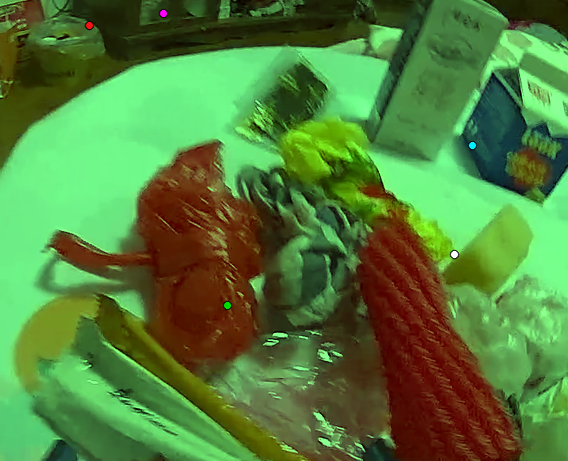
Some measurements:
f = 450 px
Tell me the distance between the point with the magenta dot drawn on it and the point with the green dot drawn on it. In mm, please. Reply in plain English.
I get 1772 millimetres.
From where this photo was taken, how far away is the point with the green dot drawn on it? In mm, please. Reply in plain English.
The depth is 155 millimetres.
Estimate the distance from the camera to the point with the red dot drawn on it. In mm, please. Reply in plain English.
I'd estimate 1404 millimetres.
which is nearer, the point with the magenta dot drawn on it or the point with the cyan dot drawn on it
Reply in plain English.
The point with the cyan dot drawn on it is the nearer one.
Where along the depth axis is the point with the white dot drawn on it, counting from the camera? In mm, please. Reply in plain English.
Looks like 241 millimetres.
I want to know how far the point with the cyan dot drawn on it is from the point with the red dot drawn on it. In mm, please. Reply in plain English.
Around 1497 millimetres.
